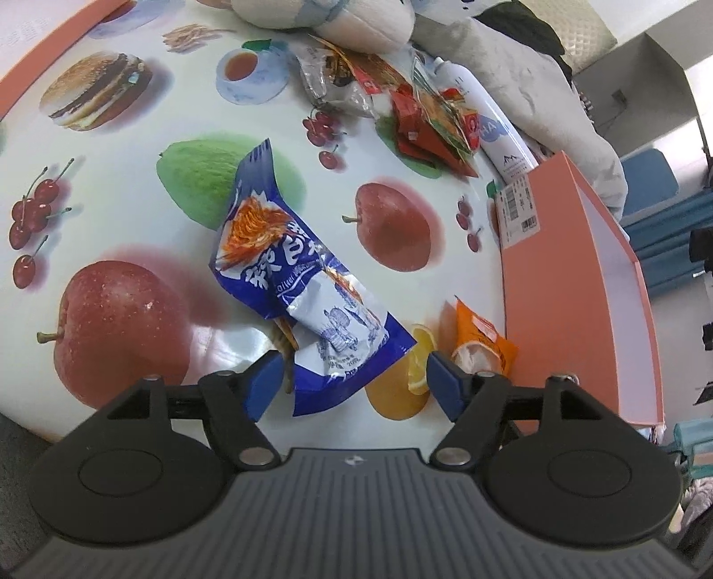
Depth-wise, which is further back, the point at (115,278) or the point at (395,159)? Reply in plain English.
Looks like the point at (395,159).
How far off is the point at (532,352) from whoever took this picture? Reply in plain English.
The camera is 28.0 cm from the point at (532,352).
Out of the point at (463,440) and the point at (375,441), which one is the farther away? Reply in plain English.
The point at (375,441), by depth.
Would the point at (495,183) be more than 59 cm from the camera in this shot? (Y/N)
N
